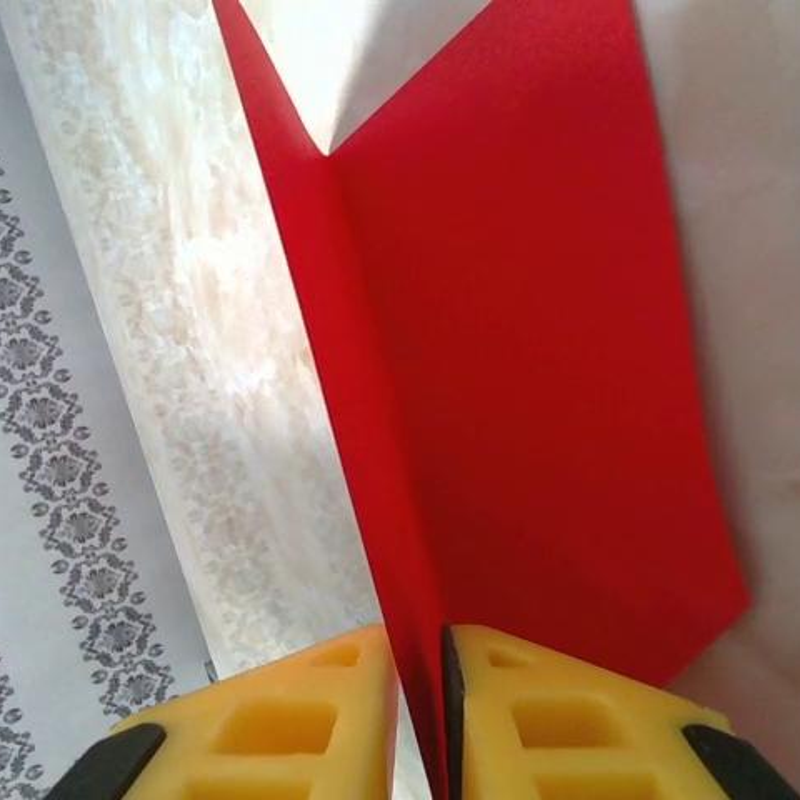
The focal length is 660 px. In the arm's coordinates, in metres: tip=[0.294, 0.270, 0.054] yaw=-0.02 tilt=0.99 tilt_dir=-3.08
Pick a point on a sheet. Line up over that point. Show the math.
Sheet: at (555, 334)
Where the gripper would land: (612, 552)
Gap right in the picture ≈ -0.020 m
Gap up in the picture ≈ 0.034 m
Picture right, in the arm's axes = (cos(yaw), sin(yaw)) = (cos(-0.02), sin(-0.02)) = (1.000, -0.020)
Picture up, in the arm's axes = (-sin(yaw), cos(yaw)) = (0.020, 1.000)
Move = gap right × picture right + gap up × picture up = -0.020 × (1.000, -0.020) + 0.034 × (0.020, 1.000) = (-0.019, 0.034) m
Target = tip + move = (0.294, 0.270) + (-0.019, 0.034) = (0.275, 0.304) m
Distance to move = √((-0.019)² + 0.034²) = 0.039 m
Already lined up (within 0.02 m)? 0.039 ≥ 0.02, so no
